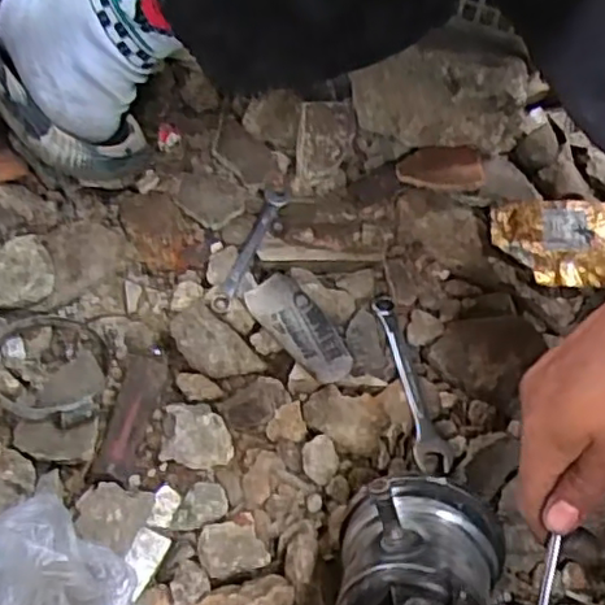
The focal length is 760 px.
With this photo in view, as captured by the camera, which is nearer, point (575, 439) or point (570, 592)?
point (575, 439)

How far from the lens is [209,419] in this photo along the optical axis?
0.527 meters

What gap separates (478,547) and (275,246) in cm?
28.3

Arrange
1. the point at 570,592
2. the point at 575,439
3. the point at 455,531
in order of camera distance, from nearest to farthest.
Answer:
the point at 575,439 → the point at 455,531 → the point at 570,592

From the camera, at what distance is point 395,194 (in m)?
0.632

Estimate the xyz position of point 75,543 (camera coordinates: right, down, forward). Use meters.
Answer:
(-0.122, 0.130, 0.405)

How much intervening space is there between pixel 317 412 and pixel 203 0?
0.279 metres

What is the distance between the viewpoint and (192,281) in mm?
581

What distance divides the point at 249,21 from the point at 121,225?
19.4cm

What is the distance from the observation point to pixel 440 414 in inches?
21.00

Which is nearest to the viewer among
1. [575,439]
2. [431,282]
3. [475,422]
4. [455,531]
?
[575,439]

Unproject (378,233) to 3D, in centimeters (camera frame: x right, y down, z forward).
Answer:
(6.3, -5.7, 62.2)

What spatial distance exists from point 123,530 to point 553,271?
374 millimetres

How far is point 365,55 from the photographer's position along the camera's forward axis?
50.7 cm

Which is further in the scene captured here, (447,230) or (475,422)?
(447,230)

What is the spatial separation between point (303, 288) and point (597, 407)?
0.267 meters

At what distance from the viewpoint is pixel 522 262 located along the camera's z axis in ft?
1.960

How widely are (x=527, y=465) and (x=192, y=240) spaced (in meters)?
0.327

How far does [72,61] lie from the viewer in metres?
0.537

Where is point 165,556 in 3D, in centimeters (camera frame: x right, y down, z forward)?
(-8.7, 16.2, 48.1)

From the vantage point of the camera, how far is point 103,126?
56.8 centimetres

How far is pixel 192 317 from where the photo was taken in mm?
544
